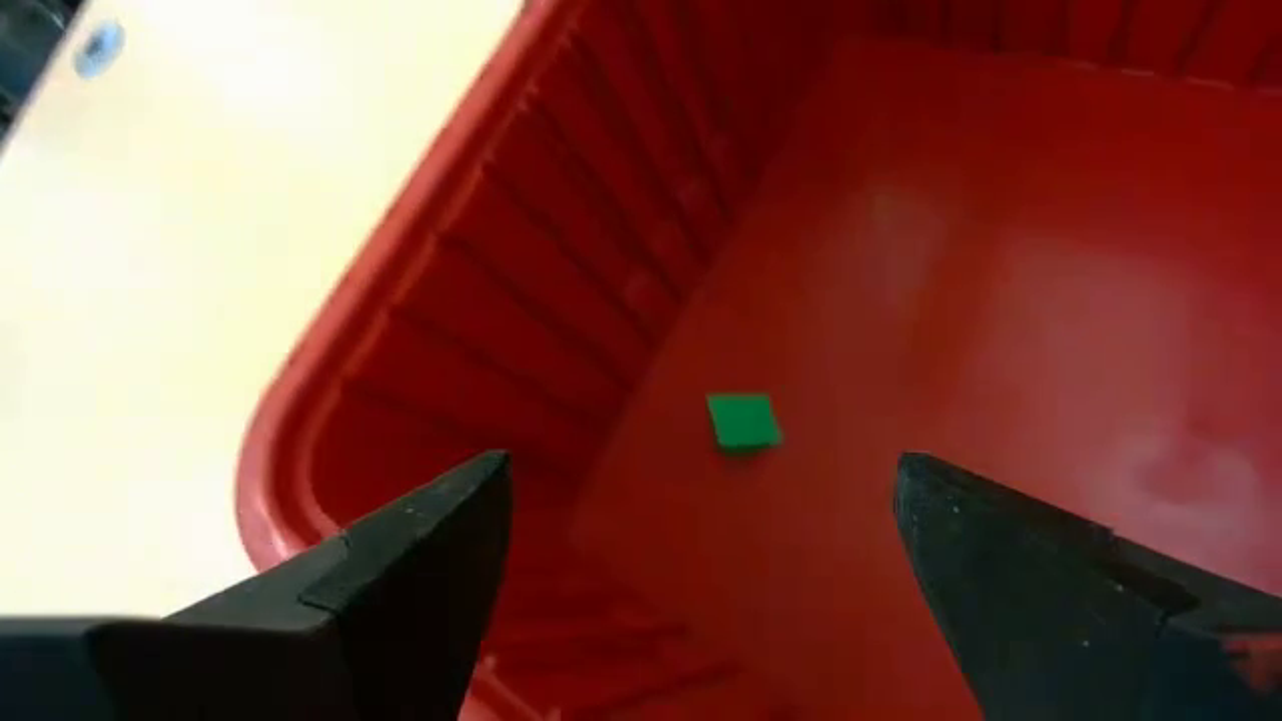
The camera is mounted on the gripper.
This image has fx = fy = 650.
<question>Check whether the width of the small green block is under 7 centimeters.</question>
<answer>Yep</answer>
